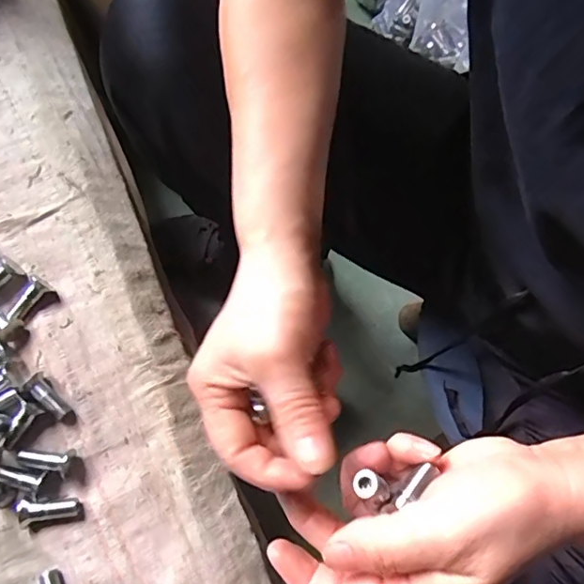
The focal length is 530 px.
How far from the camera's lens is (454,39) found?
0.714 metres

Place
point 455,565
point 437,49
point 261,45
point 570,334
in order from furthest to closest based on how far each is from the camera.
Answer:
1. point 437,49
2. point 570,334
3. point 261,45
4. point 455,565

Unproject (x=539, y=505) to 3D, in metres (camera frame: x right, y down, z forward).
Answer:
(0.095, 0.082, 0.207)

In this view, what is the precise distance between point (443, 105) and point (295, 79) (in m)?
0.172

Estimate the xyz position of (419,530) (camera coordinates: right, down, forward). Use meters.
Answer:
(0.050, 0.093, 0.210)

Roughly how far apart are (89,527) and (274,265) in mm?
232

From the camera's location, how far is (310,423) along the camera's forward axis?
23.2 centimetres

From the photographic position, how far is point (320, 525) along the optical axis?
26.3 centimetres

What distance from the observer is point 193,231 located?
0.685 meters

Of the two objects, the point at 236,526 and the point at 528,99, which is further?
the point at 236,526

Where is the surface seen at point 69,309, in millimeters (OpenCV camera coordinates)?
(-166, 13, 393)

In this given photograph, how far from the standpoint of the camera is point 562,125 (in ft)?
0.711

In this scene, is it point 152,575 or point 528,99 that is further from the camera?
point 152,575

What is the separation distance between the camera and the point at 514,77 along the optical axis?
228 mm

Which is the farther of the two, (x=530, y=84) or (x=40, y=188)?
(x=40, y=188)

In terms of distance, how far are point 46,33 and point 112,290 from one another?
266 mm

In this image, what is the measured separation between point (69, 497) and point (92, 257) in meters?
0.172

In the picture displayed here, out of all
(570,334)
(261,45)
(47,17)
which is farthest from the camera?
(47,17)

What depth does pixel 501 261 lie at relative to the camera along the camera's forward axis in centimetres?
35.0

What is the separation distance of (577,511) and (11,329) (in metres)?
0.363

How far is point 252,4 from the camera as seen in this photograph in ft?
0.936

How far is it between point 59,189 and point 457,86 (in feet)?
1.053

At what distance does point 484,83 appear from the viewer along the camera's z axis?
0.935ft
